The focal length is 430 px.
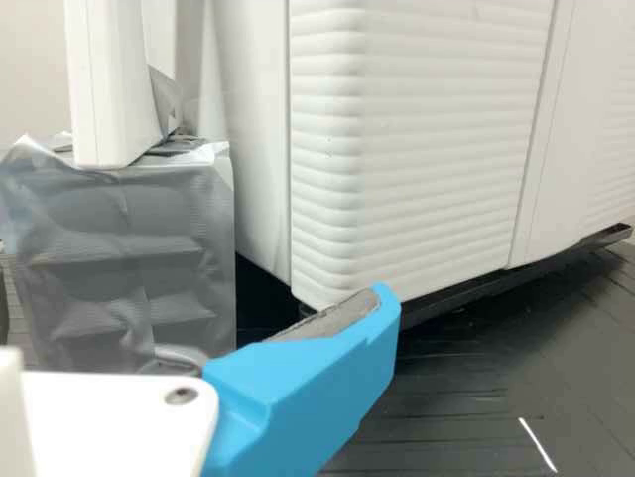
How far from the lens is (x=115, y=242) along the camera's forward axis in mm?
187

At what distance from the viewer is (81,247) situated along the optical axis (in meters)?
0.187

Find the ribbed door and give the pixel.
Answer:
[427,149]
